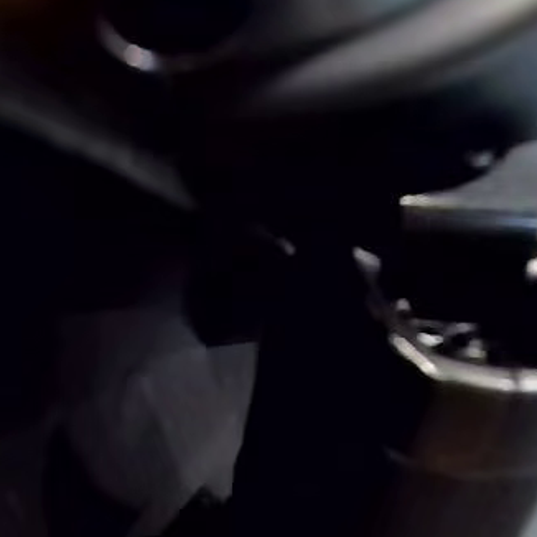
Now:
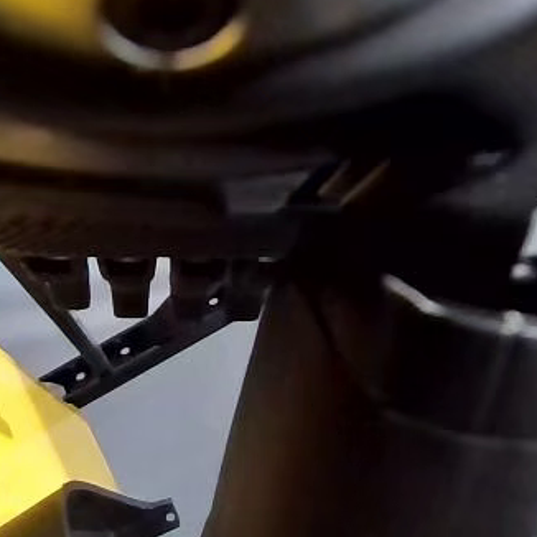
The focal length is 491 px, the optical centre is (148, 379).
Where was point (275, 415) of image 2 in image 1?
on the gripper
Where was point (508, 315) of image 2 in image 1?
on the gripper
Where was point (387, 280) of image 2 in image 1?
on the gripper
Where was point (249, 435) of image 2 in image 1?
on the gripper
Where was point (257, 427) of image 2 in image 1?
on the gripper
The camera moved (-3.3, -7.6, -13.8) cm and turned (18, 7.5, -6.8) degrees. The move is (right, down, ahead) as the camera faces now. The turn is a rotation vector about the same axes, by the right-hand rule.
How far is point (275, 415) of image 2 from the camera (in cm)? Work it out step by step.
Match in image 1: it moves with the camera, so can't triangulate
Depth by eye ≈ 6.6 cm
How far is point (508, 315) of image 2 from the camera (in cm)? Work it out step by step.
Match in image 1: it moves with the camera, so can't triangulate
Depth by eye ≈ 4.7 cm
